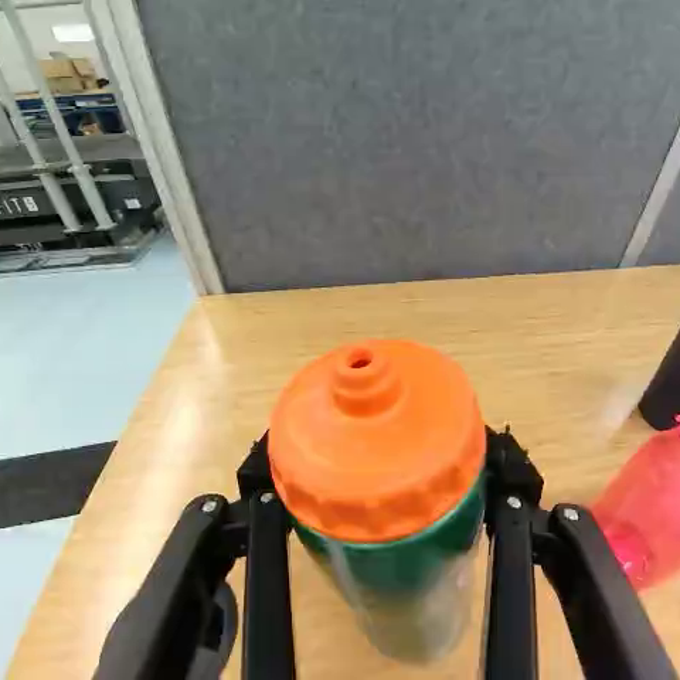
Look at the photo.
Side to side, the width of the orange lid is about 0.06m.
The camera sees the orange lid at a depth of 0.09m.
